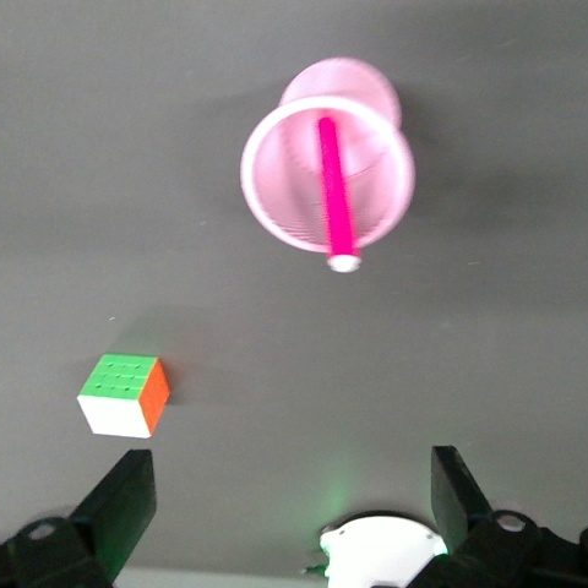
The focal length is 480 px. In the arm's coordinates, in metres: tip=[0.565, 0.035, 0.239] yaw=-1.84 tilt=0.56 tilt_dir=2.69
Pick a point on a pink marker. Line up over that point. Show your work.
Pink marker: pixel (343, 257)
Spot straight below the gripper: (332, 257)
Gap right in the picture: about 0.008 m
Gap up in the picture: about 0.010 m
Picture right, in the arm's axes = (cos(yaw), sin(yaw)) = (cos(-1.84), sin(-1.84)) = (-0.266, -0.964)
Picture up, in the arm's axes = (-sin(yaw), cos(yaw)) = (0.964, -0.266)
Move = gap right * picture right + gap up * picture up = 0.008 * (-0.266, -0.964) + 0.010 * (0.964, -0.266) = (0.008, -0.010) m
New position = tip + move = (0.565, 0.035) + (0.008, -0.010) = (0.573, 0.025) m
Distance to move = sqrt(0.008^2 + (-0.010)^2) = 0.013 m
Lined up before moving (within 0.02 m)? 0.013 < 0.02, so yes
